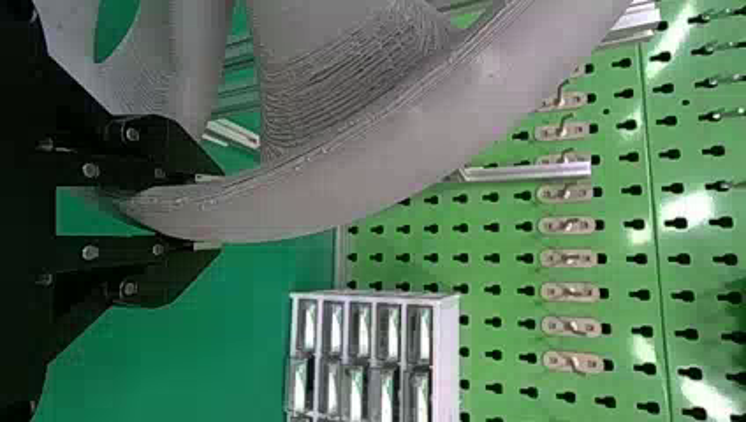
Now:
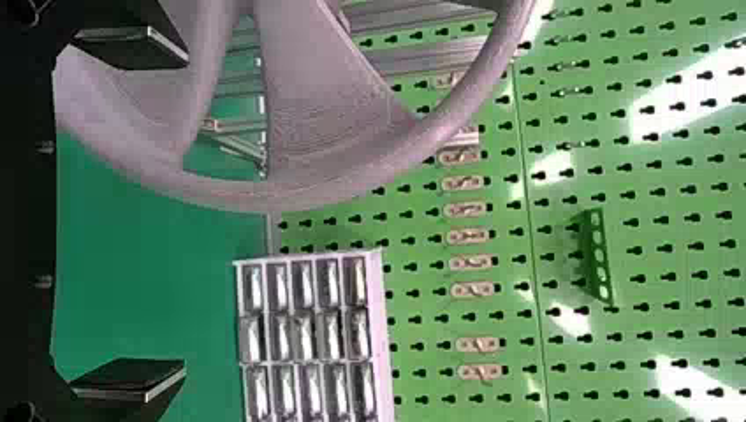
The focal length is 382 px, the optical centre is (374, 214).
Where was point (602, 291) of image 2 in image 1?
out of view
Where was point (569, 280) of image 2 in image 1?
[722, 372]
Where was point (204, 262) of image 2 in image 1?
[256, 292]
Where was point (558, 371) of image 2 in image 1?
out of view
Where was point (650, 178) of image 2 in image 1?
out of view
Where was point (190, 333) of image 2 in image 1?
[229, 370]
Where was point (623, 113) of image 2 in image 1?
out of view
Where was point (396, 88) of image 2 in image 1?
hidden
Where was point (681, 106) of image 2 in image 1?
out of view
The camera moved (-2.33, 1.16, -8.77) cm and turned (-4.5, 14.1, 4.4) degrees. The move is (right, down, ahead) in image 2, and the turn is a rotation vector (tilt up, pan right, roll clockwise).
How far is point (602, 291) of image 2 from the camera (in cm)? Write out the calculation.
Same point in image 1: out of view, so can't triangulate
Depth by eye ≈ 63.3 cm
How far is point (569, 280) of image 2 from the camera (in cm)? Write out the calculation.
Same point in image 1: (722, 372)
Lens distortion: small
Corrected for the turn = (722, 372) rotated by (4.5, -14.1, -4.4) degrees = (581, 297)
Disparity in y = 297 - 280 = 17 px
Pixels from centre = 297 - 214 = 83 px
Depth = (focal length · move down - pixels from centre · move ahead) / disparity = (382 · 1.16 - 83 · (-8.77)) / 17 = (443.12 - (-727.91)) / 17 = 1171.03 / 17 = 68.9 cm
